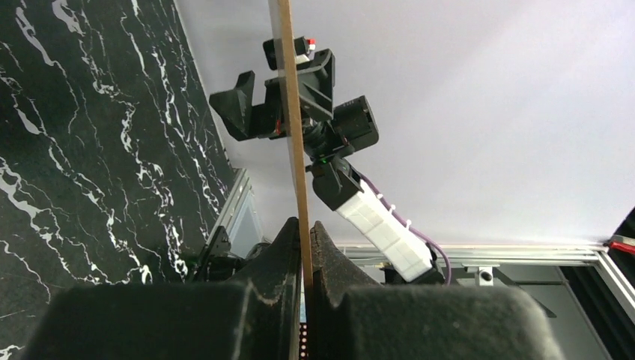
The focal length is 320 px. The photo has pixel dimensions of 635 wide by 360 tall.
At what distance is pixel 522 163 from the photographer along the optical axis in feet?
2.374

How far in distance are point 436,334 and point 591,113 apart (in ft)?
2.714

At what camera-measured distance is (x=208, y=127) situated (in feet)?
2.144

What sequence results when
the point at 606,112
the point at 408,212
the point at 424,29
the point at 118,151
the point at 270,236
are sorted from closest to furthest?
the point at 118,151 → the point at 424,29 → the point at 606,112 → the point at 408,212 → the point at 270,236

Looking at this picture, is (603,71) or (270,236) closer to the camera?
(603,71)

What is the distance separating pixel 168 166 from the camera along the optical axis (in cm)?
51.8

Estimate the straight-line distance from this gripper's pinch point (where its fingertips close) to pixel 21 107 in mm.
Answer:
314

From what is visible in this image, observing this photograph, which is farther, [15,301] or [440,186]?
[440,186]

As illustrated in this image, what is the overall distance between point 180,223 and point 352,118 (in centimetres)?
33.1

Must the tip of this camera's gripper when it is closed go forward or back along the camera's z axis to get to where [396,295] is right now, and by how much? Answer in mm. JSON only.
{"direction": "back", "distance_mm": 117}

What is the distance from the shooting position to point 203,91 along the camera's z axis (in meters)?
0.633

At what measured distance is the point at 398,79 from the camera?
631 millimetres

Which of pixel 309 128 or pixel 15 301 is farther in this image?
pixel 309 128

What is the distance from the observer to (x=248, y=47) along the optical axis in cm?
62.7

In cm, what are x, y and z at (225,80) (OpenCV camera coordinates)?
(-18.0, -21.5, 67.7)

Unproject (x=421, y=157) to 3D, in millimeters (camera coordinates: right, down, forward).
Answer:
(250, -60, 740)

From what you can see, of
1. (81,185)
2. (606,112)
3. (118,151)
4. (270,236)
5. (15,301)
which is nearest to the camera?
(15,301)

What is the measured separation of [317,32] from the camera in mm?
592

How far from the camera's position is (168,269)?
507mm

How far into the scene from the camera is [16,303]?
285mm

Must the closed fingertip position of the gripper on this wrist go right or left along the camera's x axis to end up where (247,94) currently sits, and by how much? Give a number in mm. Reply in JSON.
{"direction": "left", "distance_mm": 81}

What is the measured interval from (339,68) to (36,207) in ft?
1.695

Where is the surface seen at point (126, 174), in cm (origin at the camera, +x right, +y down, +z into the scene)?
(-24.3, -1.2, 42.2)

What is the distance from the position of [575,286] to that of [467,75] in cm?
334.5

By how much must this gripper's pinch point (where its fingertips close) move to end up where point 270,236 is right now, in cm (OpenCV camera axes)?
(-12.2, 14.3, 83.3)

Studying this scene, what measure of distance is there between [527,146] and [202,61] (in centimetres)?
71.3

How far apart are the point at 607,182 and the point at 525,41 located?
42.6cm
